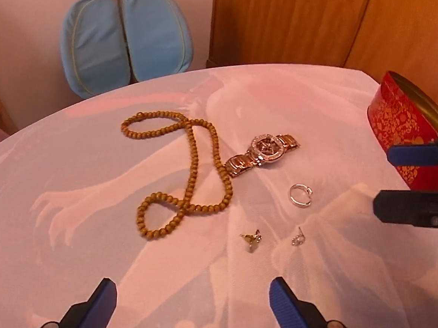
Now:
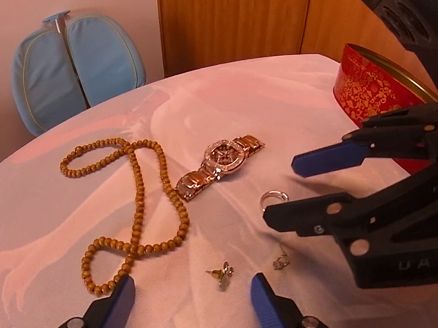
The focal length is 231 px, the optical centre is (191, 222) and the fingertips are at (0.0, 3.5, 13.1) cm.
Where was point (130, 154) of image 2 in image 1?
[188, 129]
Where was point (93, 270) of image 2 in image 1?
[146, 218]
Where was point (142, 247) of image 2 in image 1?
[193, 206]
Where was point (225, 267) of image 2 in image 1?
[256, 234]
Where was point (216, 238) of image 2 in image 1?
[251, 211]
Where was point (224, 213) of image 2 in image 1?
[260, 193]
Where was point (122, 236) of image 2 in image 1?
[176, 194]
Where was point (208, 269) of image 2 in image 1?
[242, 233]
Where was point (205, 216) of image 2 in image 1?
[245, 192]
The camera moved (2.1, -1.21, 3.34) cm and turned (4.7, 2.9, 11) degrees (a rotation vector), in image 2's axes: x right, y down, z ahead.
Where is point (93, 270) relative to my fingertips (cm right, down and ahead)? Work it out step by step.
In image 1: (146, 218)
Lens distortion: too large to triangulate
Estimated depth ≈ 13.3 cm
Right of the camera ≈ -6.2 cm
Down from the camera ≈ 3.0 cm
From the fingertips = (right, down, depth) - fingertips = (-6.2, 3.0, 13.3) - (0.0, 3.5, 13.1) = (-6.2, -0.5, 0.2) cm
Between the fingers? no
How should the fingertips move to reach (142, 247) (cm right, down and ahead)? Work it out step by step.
In image 1: (193, 206)
Lens distortion: small
Corrected for the turn = (193, 206) rotated by (-4.7, -2.9, -11) degrees = (180, 226)
Parallax in x = 180 - 142 = 38 px
Pixels from centre = 180 - 191 = -11 px
Depth = (focal length * move right - pixels from centre * move ahead) / parallax = (231 * 2.1 - (-11) * 3.34) / 38 = (485.1 - (-36.74)) / 38 = 521.84 / 38 = 13.7 cm
Right of the camera = (x - centre x) * depth / focal length = (142 - 191) * 13.7 / 231 = -2.9 cm
Down from the camera = (y - centre y) * depth / focal length = (247 - 222) * 13.7 / 231 = 1.5 cm
From the fingertips = (right, down, depth) - fingertips = (-2.9, 1.5, 13.7) - (0.0, 3.5, 13.1) = (-2.9, -2.0, 0.6) cm
Between the fingers? maybe
